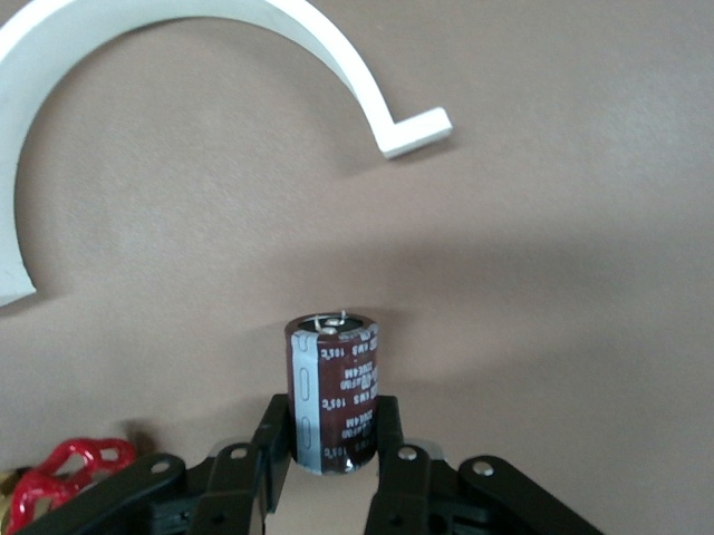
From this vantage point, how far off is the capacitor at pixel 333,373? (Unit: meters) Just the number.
0.127
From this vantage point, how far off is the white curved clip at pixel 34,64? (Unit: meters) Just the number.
0.153
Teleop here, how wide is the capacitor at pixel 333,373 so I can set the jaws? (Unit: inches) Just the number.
1.1
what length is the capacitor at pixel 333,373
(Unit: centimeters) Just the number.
5.0
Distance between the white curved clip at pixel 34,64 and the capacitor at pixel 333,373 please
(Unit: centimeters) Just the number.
15.3
